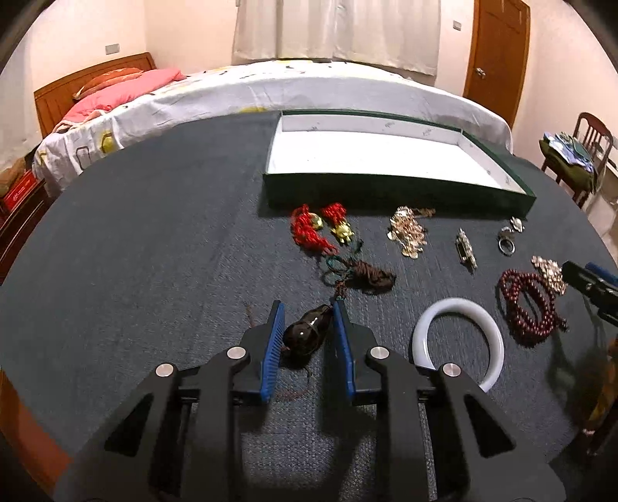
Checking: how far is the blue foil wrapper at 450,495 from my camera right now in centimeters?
I can't see the blue foil wrapper here.
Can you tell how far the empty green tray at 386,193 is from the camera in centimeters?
Close to 19.7 centimetres.
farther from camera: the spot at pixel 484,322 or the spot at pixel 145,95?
The more distant is the spot at pixel 145,95.
